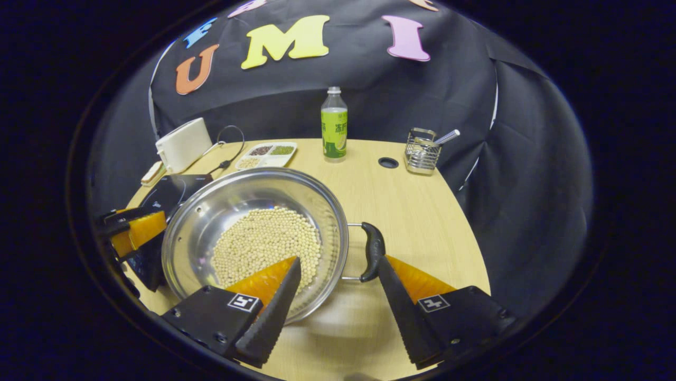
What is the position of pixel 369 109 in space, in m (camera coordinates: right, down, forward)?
(0.115, -0.367, 0.566)

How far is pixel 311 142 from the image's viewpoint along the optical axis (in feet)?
1.761

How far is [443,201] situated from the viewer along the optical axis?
0.324 meters

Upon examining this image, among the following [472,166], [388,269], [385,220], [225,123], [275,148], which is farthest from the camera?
[472,166]

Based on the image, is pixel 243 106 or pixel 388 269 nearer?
pixel 388 269

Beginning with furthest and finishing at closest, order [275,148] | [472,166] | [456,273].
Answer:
[472,166], [275,148], [456,273]

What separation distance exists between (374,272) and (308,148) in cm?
45.2

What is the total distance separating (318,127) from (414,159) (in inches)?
15.86

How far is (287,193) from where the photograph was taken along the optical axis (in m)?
0.275

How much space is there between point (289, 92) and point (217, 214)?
1.777ft

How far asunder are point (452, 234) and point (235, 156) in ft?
2.066

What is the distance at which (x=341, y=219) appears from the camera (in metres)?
0.187

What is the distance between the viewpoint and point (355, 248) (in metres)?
0.245

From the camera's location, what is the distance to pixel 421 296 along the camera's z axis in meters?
0.075

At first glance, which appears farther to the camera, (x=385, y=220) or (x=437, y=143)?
(x=437, y=143)

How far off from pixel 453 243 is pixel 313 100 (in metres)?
0.647

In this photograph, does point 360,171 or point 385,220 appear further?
point 360,171

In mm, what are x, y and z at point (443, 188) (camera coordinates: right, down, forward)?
(256, -19, 360)

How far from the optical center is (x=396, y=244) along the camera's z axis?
0.249 m

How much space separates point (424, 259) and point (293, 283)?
0.672ft

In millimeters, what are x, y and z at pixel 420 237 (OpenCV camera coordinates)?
(138, 82, 258)

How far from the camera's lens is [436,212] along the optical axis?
299 millimetres

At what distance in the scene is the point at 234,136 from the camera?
603 mm
